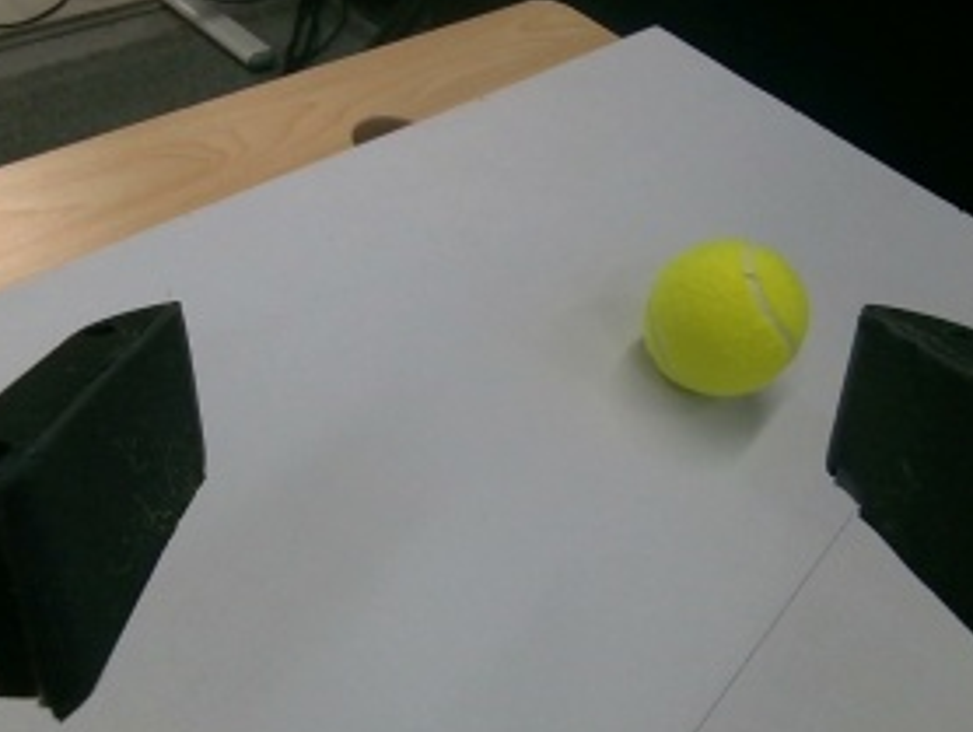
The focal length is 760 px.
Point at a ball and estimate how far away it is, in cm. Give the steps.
Location: (726, 316)
Edge pixels: (645, 318), (810, 318)
Span in the image = 810 - 645 = 165 px
True span ~ 6.5 cm
Distance = focal length * true span / span in the image = 760 * 6.5 / 165 = 29.9 cm
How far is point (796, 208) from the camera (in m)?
0.454
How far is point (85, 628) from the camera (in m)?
0.074
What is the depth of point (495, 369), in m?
0.325
